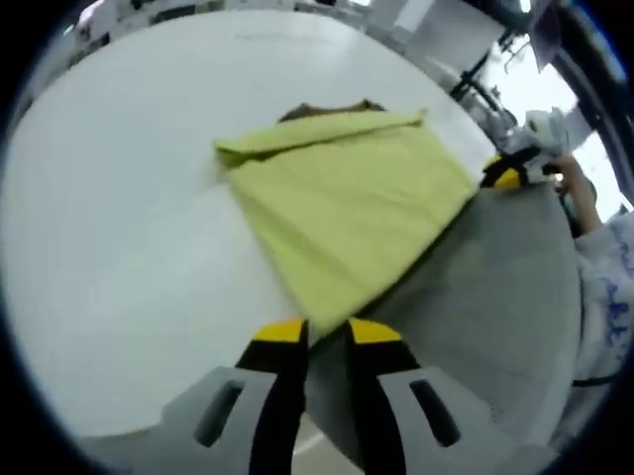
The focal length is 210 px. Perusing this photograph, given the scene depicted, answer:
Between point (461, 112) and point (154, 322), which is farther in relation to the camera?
point (461, 112)

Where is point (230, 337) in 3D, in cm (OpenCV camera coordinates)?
(-6.3, 7.1, 11.9)

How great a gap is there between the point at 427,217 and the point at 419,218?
15mm

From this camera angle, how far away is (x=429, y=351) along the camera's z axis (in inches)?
6.47

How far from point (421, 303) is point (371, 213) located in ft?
0.338

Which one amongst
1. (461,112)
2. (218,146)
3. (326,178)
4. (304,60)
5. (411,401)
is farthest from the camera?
(461,112)

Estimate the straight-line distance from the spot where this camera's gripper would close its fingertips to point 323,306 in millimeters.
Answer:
19

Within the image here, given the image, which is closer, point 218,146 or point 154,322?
point 154,322

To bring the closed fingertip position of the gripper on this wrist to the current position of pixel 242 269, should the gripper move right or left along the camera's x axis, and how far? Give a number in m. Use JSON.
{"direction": "left", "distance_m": 0.055}

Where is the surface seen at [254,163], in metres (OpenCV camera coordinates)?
(-0.061, -0.060, 0.171)

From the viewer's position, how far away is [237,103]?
0.202 m

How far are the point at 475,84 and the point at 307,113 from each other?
0.883 m

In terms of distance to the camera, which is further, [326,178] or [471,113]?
[471,113]

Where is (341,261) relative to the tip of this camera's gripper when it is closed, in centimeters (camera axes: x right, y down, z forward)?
(1.6, -2.7, 4.0)

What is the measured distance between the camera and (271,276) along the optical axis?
0.477ft

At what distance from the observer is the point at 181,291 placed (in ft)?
0.387

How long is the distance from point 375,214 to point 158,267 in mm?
192

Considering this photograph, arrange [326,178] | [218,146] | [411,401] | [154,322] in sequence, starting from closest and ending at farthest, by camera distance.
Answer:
1. [411,401]
2. [154,322]
3. [218,146]
4. [326,178]

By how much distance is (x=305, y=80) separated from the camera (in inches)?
10.56

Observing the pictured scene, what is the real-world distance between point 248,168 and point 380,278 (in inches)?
5.80

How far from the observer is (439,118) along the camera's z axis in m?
0.404

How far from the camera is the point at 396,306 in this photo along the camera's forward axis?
6.98 inches

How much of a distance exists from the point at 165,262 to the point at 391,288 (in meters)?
0.192

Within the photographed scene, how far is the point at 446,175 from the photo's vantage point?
0.281 metres

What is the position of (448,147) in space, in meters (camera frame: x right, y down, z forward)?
(0.245, -0.166, 0.340)

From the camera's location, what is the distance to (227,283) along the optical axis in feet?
0.435

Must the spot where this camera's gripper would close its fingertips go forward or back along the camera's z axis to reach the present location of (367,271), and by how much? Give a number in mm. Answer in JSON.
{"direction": "forward", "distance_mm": 45}
